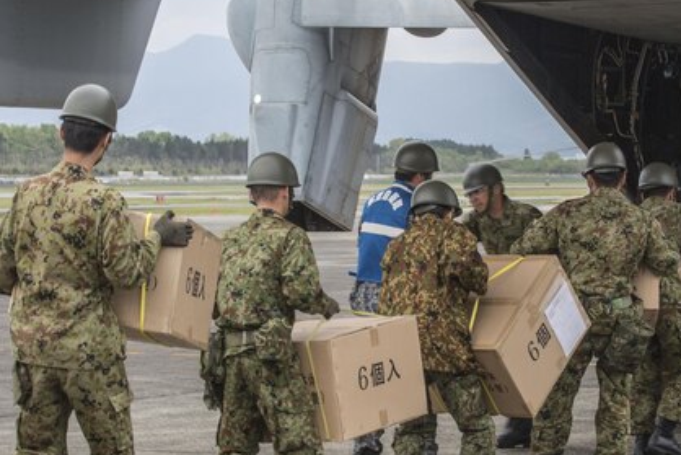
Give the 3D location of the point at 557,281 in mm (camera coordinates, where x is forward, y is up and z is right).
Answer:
(7457, -267, 1081)

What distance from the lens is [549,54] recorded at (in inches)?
406

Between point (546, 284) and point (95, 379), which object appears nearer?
point (95, 379)

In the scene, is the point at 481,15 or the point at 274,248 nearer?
the point at 274,248

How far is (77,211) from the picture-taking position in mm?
5771

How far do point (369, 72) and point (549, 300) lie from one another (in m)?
5.31

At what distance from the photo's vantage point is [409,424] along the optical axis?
7247mm

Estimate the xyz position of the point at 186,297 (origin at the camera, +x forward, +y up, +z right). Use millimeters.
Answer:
(6163, -284, -622)

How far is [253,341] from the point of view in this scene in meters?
6.58

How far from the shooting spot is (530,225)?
8784mm

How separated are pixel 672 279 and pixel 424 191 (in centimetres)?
186

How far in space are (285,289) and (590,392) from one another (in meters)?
5.60

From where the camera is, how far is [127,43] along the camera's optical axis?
9.50 metres

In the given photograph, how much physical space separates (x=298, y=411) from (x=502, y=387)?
1168mm

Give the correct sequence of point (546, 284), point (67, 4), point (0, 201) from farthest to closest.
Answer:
point (0, 201) > point (67, 4) > point (546, 284)

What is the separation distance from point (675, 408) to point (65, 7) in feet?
13.9

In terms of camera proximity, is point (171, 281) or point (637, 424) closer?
point (171, 281)

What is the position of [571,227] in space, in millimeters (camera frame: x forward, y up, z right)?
(8070, 1, 1240)

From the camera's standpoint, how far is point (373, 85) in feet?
41.0

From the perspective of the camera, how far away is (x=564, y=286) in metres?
7.49

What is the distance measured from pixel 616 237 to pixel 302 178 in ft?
13.7

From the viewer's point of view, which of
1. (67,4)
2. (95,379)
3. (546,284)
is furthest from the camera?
(67,4)

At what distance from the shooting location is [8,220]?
5.94 metres
